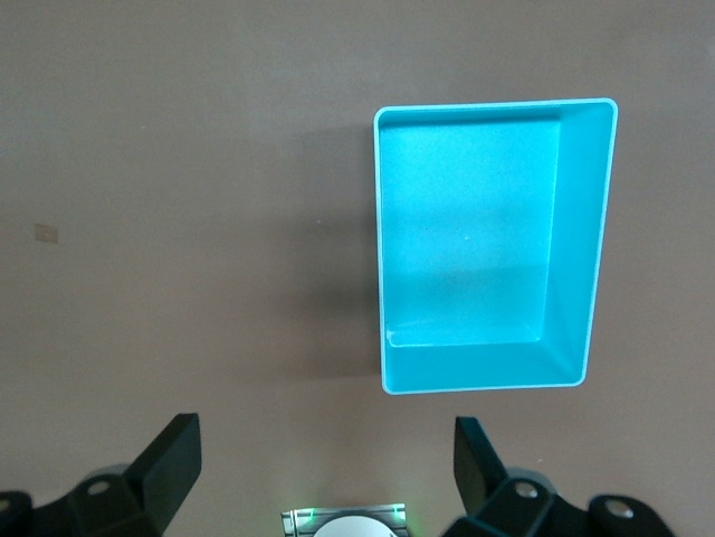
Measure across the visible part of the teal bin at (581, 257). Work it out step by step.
Physical size ≈ 25.6 cm
Edges: (378, 250), (601, 243)
Apparent size = √((601 - 378)² + (250 - 243)²) = 223 px
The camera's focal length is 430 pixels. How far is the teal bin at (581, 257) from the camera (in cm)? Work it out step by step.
Distance = focal length × physical size / apparent size = 430 × 25.6 / 223 = 49.4 cm
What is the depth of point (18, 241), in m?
0.557
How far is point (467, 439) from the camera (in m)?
0.130
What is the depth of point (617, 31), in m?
0.491
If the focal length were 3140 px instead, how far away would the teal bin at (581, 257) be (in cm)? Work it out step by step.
Distance = focal length × physical size / apparent size = 3140 × 25.6 / 223 = 360.5 cm
